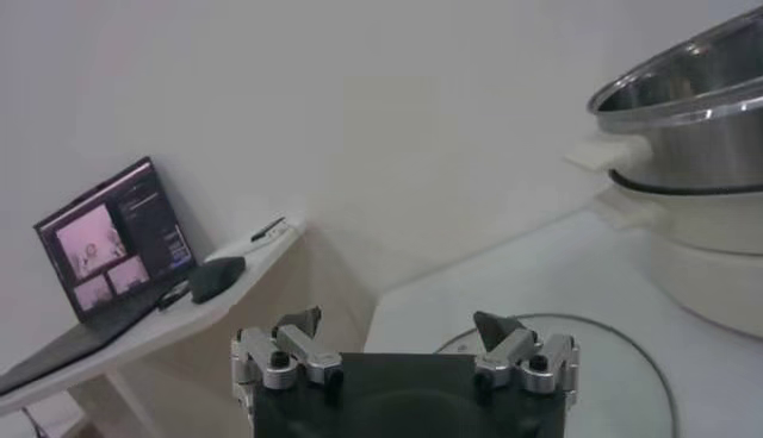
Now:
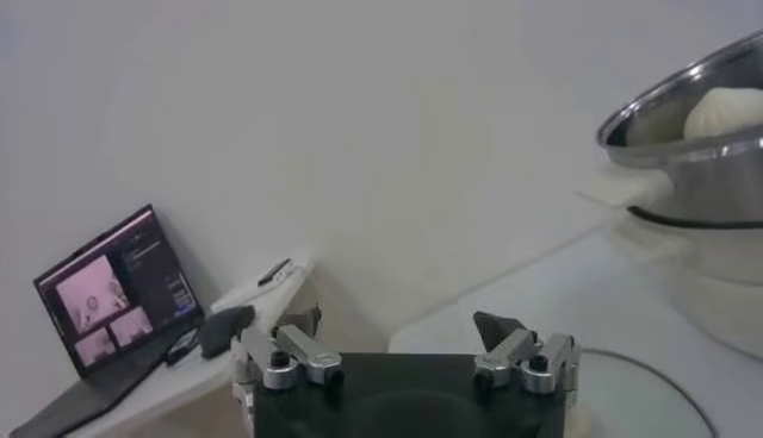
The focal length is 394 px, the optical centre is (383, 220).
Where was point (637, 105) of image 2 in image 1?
[633, 76]
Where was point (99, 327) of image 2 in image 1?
[97, 274]
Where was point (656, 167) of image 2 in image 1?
[638, 132]
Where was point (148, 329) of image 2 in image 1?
[144, 278]
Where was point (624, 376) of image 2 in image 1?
[594, 340]
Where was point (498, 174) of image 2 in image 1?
[495, 144]
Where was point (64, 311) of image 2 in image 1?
[64, 256]
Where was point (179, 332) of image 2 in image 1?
[173, 282]
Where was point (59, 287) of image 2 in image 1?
[59, 233]
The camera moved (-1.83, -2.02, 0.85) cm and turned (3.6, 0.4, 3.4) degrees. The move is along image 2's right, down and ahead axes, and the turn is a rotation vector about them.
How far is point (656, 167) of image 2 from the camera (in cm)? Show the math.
Match in image 1: (638, 132)
Lens distortion: small
Without the rotation = (638, 132) rotated by (-3.6, -0.4, -3.4) degrees = (626, 143)
Shift in x = 626 - 656 = -30 px
Pixels from centre = 626 - 383 = 243 px
Depth = (focal length × move right - pixels from centre × move ahead) / shift = (394 × (-1.83) - 243 × 0.85) / (-30) = (-721.02 - 206.55) / (-30) = -927.57 / (-30) = 30.9 cm
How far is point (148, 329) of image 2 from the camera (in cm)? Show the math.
Match in image 1: (144, 278)
Lens distortion: small
Without the rotation = (144, 278) rotated by (-3.6, -0.4, -3.4) degrees = (142, 318)
Shift in y = 318 - 329 = -11 px
Pixels from centre = 318 - 220 = 98 px
Depth = (focal length × move down - pixels from centre × move ahead) / shift = (394 × (-2.02) - 98 × 0.85) / (-11) = (-795.88 - 83.3) / (-11) = -879.18 / (-11) = 79.9 cm
